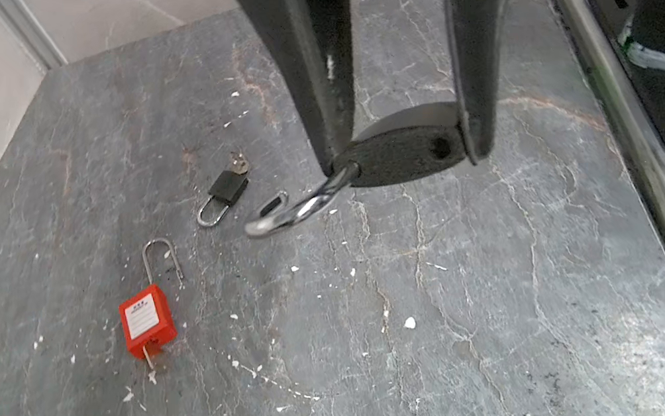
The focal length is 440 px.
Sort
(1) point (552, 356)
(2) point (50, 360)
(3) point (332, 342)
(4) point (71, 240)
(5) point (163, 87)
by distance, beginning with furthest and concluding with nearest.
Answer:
1. (5) point (163, 87)
2. (4) point (71, 240)
3. (2) point (50, 360)
4. (3) point (332, 342)
5. (1) point (552, 356)

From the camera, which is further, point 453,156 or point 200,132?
point 200,132

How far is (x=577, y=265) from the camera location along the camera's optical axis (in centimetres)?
33.0

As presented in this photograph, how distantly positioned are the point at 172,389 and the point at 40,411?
13.0 cm

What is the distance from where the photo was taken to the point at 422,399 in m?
0.30

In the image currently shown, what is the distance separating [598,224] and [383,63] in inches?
9.58

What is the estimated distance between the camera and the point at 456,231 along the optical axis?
361 millimetres

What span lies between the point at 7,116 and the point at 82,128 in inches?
6.93

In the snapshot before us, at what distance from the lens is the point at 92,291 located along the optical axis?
1.307 ft

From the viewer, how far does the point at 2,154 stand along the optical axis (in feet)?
1.98

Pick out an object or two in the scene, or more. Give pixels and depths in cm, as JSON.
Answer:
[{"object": "held padlock", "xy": [401, 152], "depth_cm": 11.9}, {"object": "small black padlock", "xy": [224, 189], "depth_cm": 42.4}, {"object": "red padlock", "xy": [146, 320], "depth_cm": 34.4}]

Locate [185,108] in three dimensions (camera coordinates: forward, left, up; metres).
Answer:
(0.532, 0.184, 0.116)

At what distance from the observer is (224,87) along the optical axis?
53.6 cm

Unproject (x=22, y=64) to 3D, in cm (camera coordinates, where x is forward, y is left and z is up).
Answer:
(66.0, 52.1, 22.9)

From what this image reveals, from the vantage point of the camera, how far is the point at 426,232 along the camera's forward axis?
365mm

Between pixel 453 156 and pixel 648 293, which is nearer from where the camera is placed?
pixel 453 156

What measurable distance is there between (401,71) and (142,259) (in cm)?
31.2

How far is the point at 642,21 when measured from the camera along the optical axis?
1.264 feet
